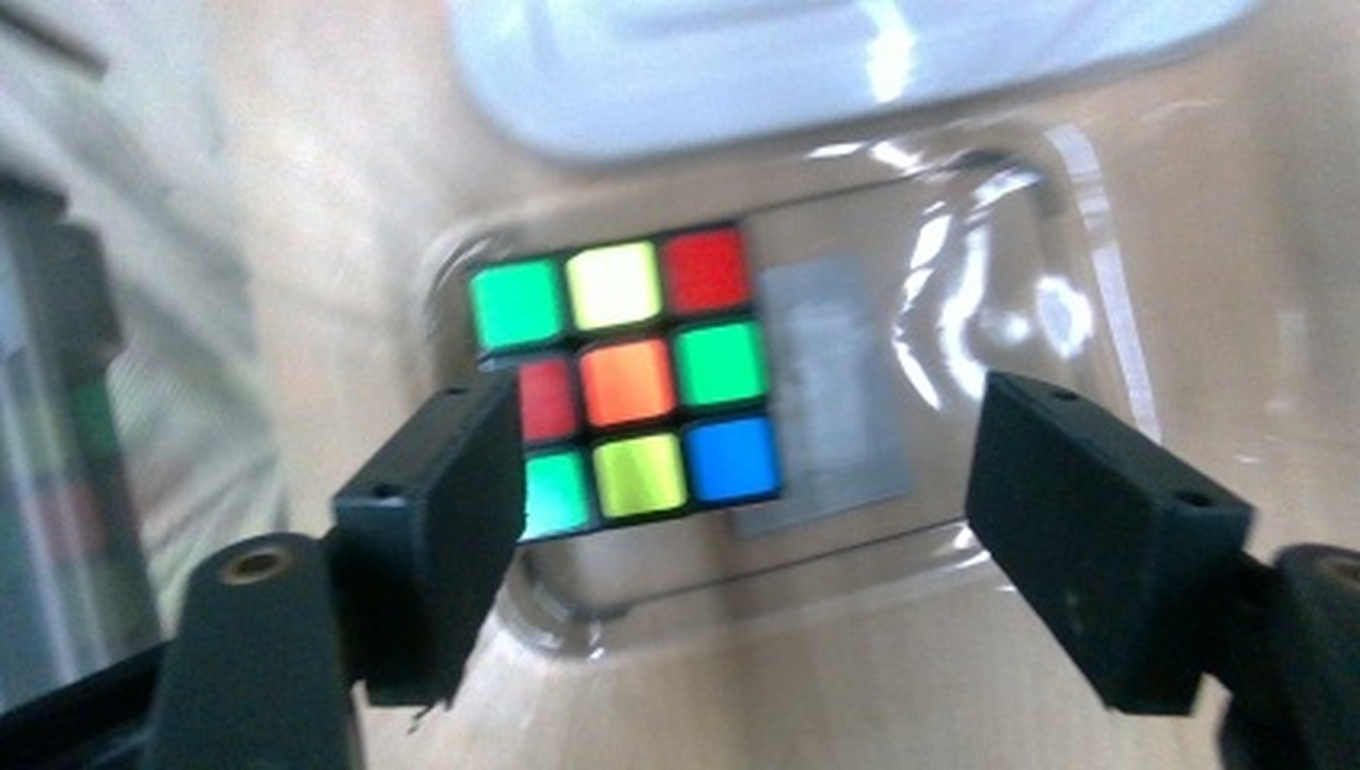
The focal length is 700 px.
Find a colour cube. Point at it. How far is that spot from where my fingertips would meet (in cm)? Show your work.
Where the fingertips would meet: pixel (734, 425), depth ≈ 11.2 cm
Colour cube: pixel (620, 322), depth ≈ 13.8 cm
Forward = object depth - fingertip depth = 13.8 - 11.2 = 2.6 cm
Right of the fingertips ≈ -2.0 cm
Down from the fingertips ≈ -1.9 cm
Distance = √(forward² + right² + down²) = √(2.6² + (-2.0)² + (-1.9)²) = 3.8 cm
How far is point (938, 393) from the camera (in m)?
0.20
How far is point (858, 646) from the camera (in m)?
0.20
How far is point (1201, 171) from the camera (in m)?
0.21
